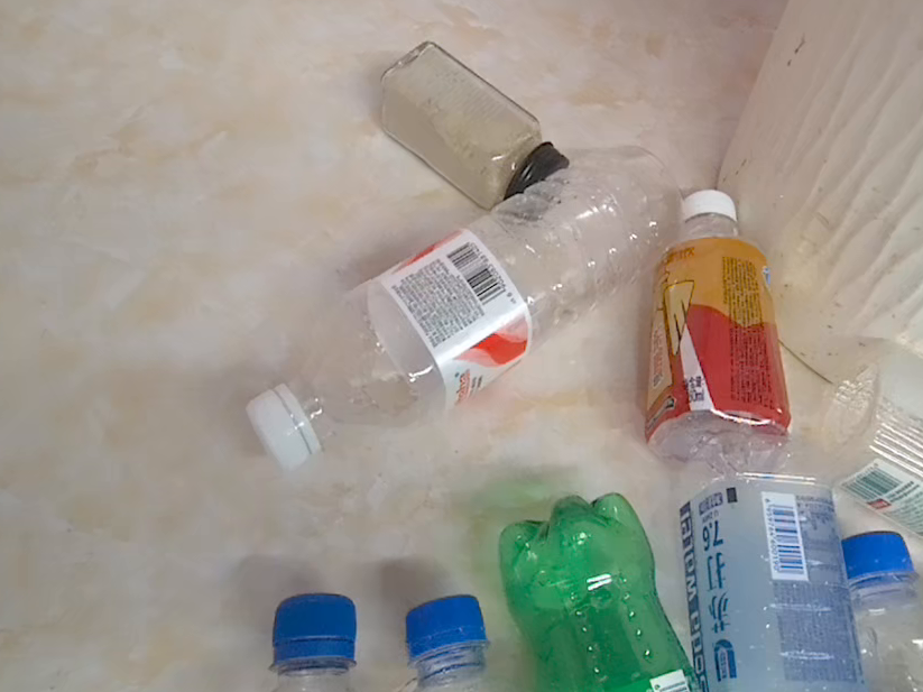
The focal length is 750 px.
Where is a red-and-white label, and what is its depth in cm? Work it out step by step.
Location: (457, 296)
Edges: (428, 249), (499, 373)
Apparent size = sqrt((499 - 428)^2 + (373 - 249)^2) = 143 px
True size ≈ 5.9 cm
Depth = focal length * true size / apparent size = 750 * 5.9 / 143 = 30.9 cm
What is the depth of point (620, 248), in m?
0.37
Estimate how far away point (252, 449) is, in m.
0.34
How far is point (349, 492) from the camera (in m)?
0.34
